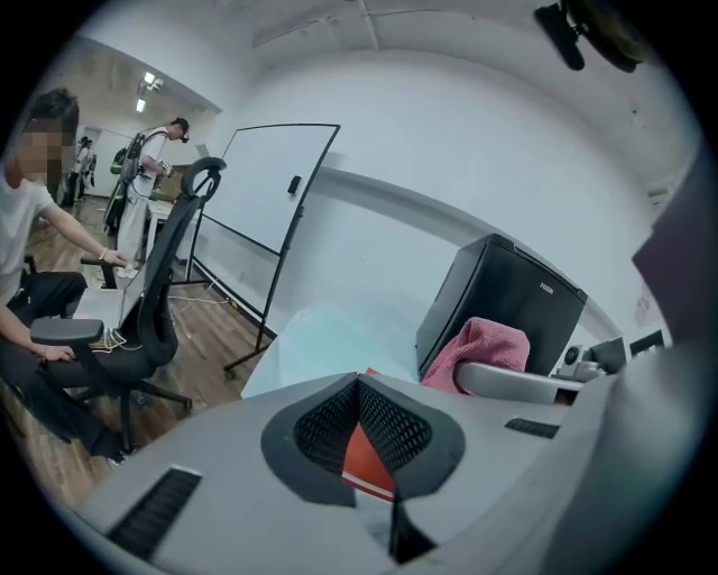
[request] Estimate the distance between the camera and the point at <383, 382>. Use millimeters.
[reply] 94
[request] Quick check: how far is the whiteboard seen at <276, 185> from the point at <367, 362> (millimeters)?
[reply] 1137
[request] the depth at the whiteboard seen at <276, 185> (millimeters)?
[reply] 937
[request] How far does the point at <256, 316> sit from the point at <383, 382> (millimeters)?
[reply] 1728
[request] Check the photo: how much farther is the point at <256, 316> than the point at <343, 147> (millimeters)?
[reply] 519
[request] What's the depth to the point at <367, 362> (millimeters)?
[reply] 479
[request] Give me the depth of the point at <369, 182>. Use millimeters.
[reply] 1003
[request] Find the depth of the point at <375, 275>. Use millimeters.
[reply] 1119
